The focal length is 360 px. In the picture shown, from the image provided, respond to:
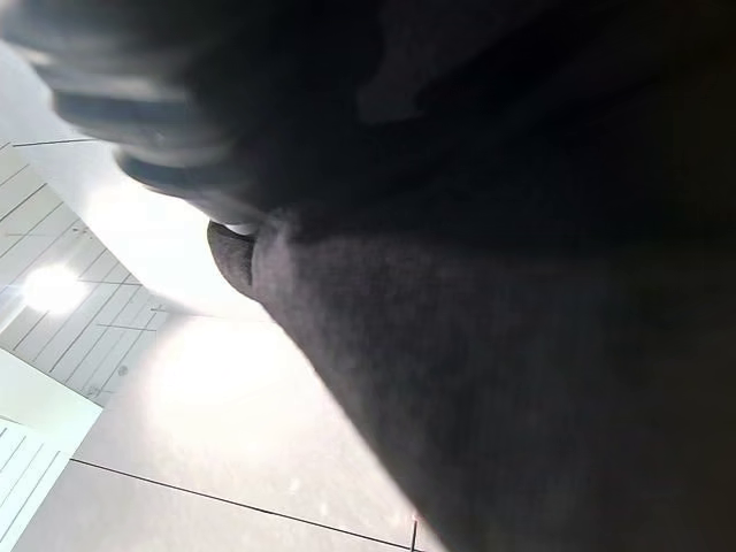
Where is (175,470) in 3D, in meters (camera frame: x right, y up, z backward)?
(-0.431, -0.438, -0.898)

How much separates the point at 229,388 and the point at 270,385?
5.02 inches

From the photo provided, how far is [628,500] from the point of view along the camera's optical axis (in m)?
0.082

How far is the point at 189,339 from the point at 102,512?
484 mm

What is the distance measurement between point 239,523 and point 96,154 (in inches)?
32.29

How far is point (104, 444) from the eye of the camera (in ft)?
3.405

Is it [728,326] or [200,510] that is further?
[200,510]

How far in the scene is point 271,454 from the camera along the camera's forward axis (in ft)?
2.720

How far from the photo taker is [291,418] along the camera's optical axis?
86.9 cm

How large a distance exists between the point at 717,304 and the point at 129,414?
1.282 metres

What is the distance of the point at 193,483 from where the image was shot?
0.859 metres

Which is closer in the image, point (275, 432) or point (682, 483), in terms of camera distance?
point (682, 483)

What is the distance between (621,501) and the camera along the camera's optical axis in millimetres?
83

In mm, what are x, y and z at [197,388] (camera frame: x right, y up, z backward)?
(-432, -267, -1025)

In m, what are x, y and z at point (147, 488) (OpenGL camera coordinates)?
(-0.500, -0.481, -0.898)

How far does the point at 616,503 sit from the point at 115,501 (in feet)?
3.777

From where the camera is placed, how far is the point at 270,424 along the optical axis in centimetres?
87.6

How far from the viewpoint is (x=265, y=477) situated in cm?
80.5

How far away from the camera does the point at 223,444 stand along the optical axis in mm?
889

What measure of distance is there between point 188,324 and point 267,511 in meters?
0.673

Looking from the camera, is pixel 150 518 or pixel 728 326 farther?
pixel 150 518
